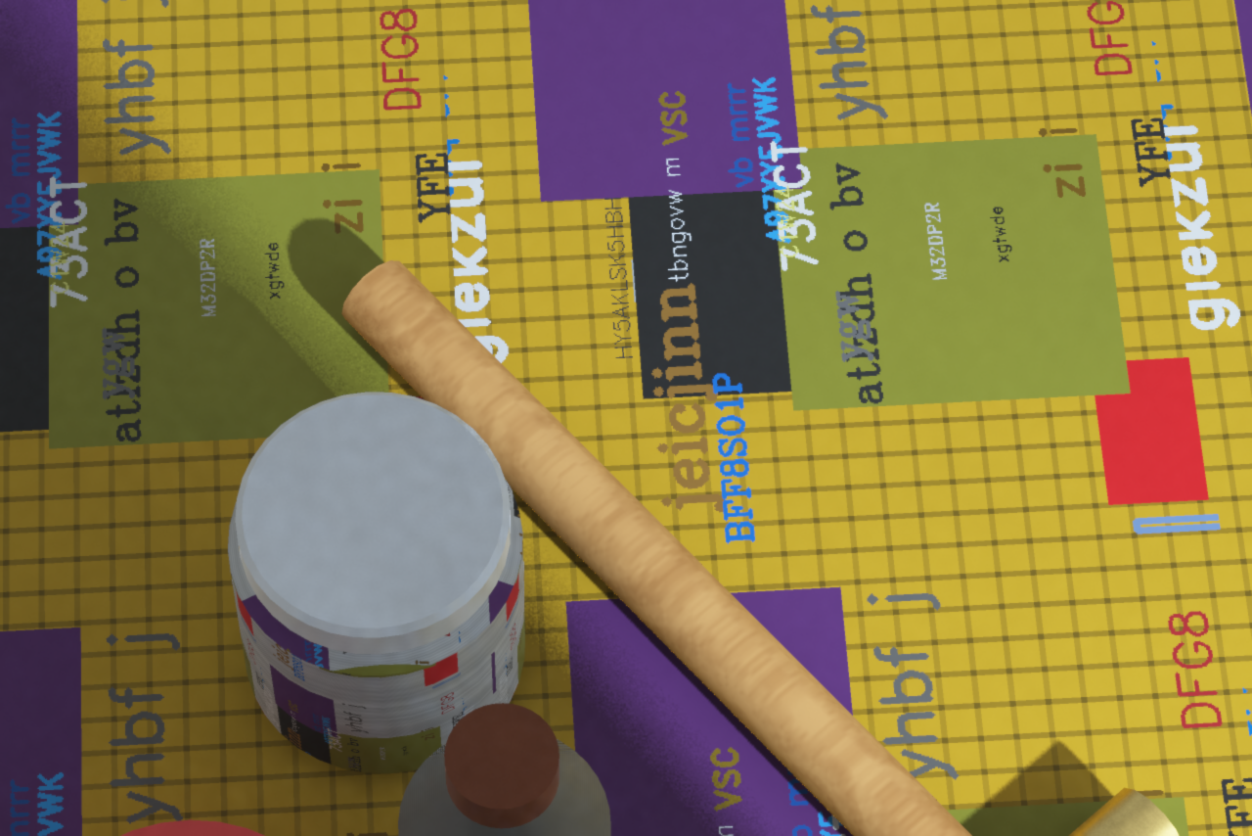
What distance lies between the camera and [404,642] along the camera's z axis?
1.223 m

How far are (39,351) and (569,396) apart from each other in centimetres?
16.6

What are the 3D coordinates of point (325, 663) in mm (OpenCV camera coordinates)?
(-85, 69, 1232)

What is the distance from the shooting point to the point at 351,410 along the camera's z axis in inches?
49.15

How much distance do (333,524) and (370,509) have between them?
0.45 inches

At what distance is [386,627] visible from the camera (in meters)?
1.217

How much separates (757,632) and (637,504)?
56 mm

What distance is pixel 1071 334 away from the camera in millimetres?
1372

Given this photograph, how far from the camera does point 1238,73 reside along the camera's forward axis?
4.651 ft

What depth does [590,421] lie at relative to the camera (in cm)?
135.6

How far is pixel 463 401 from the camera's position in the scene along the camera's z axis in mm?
1333

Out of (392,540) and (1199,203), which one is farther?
(1199,203)

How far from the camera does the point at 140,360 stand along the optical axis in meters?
1.365

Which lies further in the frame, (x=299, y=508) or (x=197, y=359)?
(x=197, y=359)

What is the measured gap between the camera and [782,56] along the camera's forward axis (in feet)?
4.656

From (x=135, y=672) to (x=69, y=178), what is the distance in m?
0.175

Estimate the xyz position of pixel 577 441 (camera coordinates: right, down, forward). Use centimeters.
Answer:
(-1.5, 0.7, 133.1)

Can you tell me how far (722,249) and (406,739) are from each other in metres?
0.207

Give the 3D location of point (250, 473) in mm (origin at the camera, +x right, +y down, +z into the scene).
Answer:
(-106, 16, 1239)

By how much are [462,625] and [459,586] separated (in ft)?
0.054
